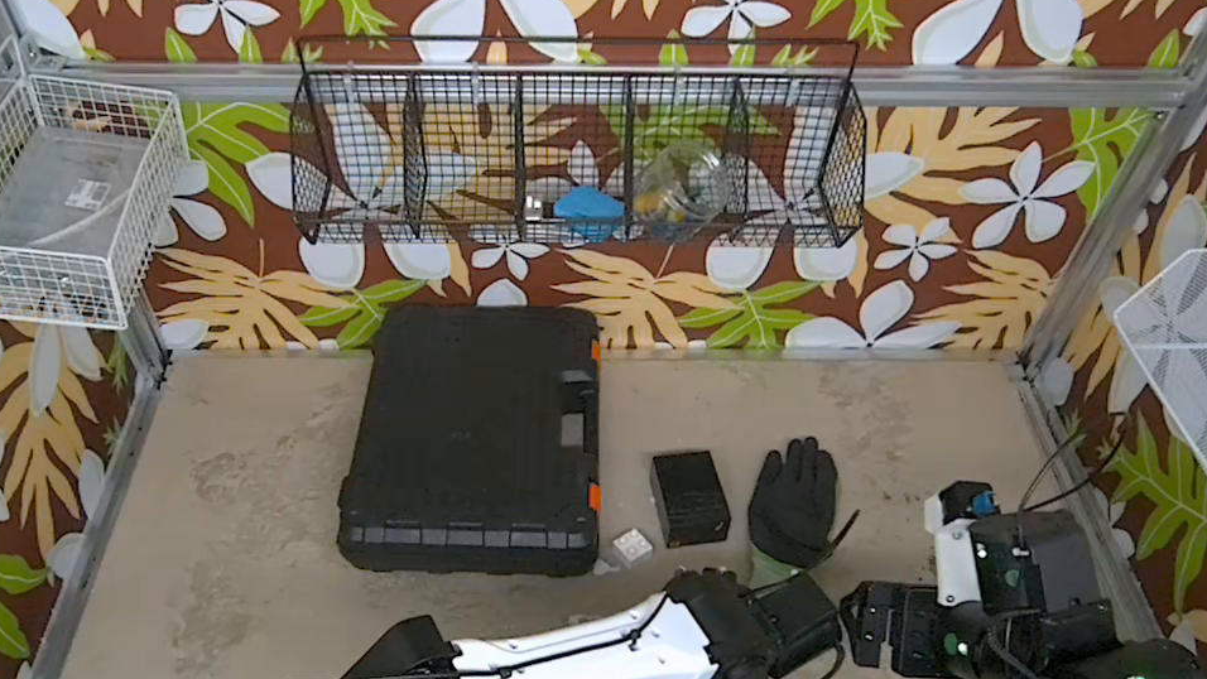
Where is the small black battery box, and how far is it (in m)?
(696, 509), 1.018 m
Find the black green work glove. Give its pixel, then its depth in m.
(792, 497), 1.071 m
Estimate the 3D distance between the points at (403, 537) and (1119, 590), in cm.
80.5
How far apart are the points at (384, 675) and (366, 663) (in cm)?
1.7
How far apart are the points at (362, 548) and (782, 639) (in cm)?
47.0
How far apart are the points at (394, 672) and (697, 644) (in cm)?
20.0
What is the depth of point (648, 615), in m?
0.59
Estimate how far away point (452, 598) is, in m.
1.00
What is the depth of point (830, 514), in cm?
105.7
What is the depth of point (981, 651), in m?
0.62
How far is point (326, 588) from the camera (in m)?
1.01
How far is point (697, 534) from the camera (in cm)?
102.5
